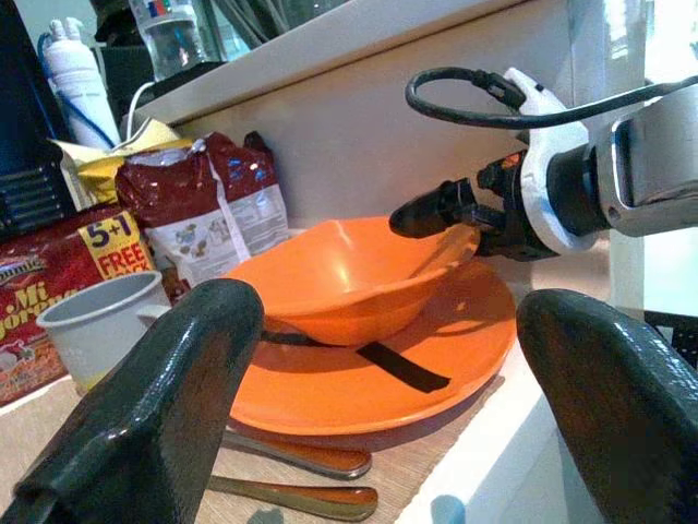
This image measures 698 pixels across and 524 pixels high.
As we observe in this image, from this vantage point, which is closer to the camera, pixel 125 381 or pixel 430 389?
pixel 125 381

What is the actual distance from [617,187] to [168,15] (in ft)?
2.25

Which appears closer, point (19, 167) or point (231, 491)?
point (231, 491)

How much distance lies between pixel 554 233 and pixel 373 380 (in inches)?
5.14

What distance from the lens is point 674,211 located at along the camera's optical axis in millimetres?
185

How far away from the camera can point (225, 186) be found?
1.550ft

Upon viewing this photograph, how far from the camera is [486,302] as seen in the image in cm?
30.8

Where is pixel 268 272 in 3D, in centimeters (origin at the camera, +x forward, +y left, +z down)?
(36.2, 6.9, 0.8)

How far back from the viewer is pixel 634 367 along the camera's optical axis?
6.6 centimetres

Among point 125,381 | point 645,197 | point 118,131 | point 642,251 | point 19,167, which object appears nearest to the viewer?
point 125,381

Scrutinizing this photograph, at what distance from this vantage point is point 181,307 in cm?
8.0

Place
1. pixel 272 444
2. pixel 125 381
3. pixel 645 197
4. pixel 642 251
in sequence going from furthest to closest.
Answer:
1. pixel 642 251
2. pixel 272 444
3. pixel 645 197
4. pixel 125 381

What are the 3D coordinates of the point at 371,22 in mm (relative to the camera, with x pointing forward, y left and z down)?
(333, -13, -181)

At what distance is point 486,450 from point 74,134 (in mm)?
628

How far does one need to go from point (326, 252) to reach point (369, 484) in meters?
0.23

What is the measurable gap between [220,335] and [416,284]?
0.18 metres

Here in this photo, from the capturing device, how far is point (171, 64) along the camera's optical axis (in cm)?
67.7

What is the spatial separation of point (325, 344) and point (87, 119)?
1.634 ft

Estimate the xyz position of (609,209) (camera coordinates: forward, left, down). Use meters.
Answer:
(0.206, -0.119, -0.025)

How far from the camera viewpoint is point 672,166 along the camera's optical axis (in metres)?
0.18

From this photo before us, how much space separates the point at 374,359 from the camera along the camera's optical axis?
0.938 ft

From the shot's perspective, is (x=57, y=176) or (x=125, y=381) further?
(x=57, y=176)

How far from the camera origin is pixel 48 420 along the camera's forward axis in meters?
0.33
